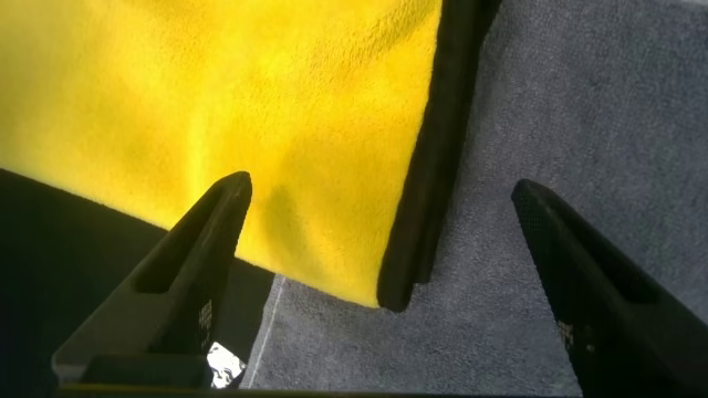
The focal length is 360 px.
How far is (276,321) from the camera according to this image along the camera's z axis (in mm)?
174

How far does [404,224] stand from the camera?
144 millimetres

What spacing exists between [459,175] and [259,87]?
3.65 inches

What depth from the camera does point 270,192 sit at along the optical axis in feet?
0.51

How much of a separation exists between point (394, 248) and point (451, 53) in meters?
0.08

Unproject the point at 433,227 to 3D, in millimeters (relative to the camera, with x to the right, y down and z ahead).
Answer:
(34, 10, 150)

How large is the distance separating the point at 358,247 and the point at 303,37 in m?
0.09

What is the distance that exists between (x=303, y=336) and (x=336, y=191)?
0.248 feet

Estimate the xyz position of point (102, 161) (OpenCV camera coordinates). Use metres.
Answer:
(-0.118, -0.019, 0.168)

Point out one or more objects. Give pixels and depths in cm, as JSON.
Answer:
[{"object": "grey towel", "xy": [575, 144], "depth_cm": 14.1}, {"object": "yellow towel", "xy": [245, 111], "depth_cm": 15.3}]

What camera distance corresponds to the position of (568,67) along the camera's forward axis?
13.9cm

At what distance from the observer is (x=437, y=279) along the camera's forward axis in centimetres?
15.8

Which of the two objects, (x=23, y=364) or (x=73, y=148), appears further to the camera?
(x=23, y=364)

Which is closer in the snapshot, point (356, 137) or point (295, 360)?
point (356, 137)

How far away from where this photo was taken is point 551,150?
0.14 meters

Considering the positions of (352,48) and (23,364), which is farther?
(23,364)

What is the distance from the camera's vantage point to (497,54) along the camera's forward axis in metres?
0.15

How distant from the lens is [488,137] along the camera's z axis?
149 mm
